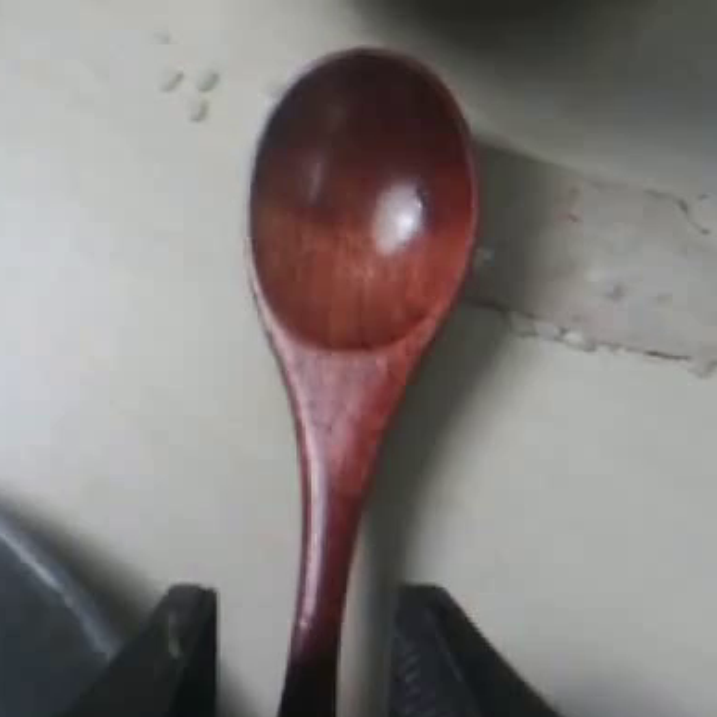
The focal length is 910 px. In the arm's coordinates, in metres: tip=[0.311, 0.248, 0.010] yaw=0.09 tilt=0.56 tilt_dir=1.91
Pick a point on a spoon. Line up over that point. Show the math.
Spoon: at (364, 180)
Where the gripper would land: (322, 642)
Error right in the picture ≈ 0.006 m
Error up in the picture ≈ 0.074 m
Picture right, in the arm's axes = (cos(yaw), sin(yaw)) = (cos(0.09), sin(0.09)) = (0.996, 0.090)
Picture up, in the arm's axes = (-sin(yaw), cos(yaw)) = (-0.090, 0.996)
Move = error right × picture right + error up × picture up = 0.006 × (0.996, 0.090) + 0.074 × (-0.090, 0.996) = (-0.001, 0.074) m
Goal = tip + move = (0.311, 0.248) + (-0.001, 0.074) = (0.310, 0.322) m
Length of the move = √((-0.001)² + 0.074²) = 0.074 m
Lined up before the move (within 0.02 m)? 0.074 ≥ 0.02, so no
